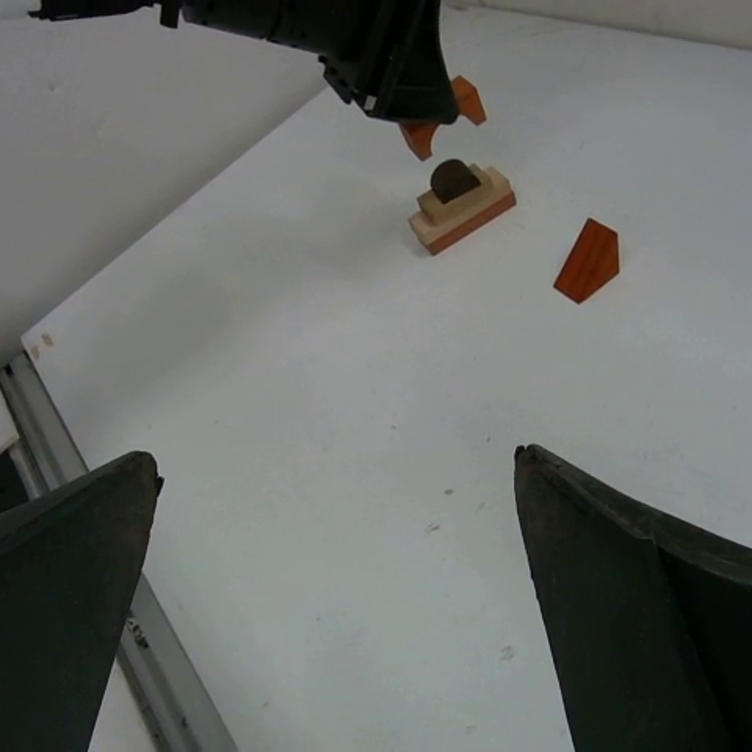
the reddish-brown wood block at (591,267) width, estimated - 4 cm.
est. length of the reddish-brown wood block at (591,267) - 6 cm.
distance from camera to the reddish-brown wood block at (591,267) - 46 cm.
